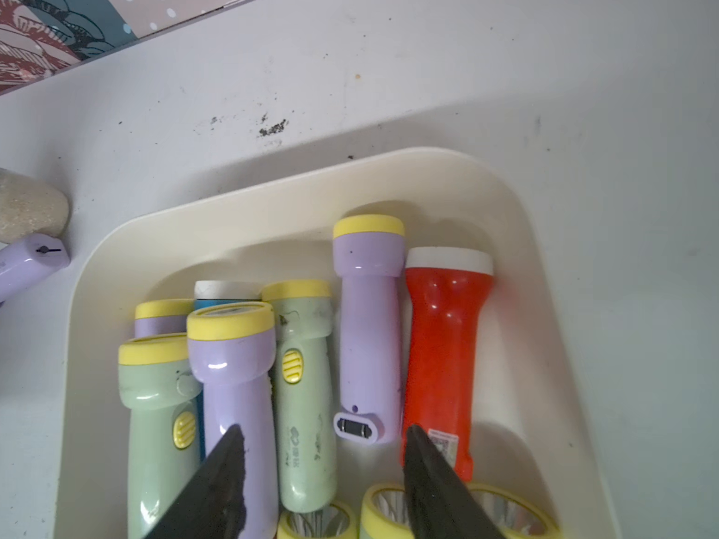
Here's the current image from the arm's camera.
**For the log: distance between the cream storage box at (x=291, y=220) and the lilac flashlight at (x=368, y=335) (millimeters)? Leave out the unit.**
85

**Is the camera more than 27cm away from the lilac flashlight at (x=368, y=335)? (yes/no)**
No.

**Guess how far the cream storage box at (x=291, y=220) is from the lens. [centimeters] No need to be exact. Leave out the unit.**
20

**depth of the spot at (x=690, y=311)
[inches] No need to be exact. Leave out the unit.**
8

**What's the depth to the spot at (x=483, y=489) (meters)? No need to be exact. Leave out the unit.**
0.18

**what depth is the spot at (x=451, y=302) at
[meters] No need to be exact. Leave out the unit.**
0.17

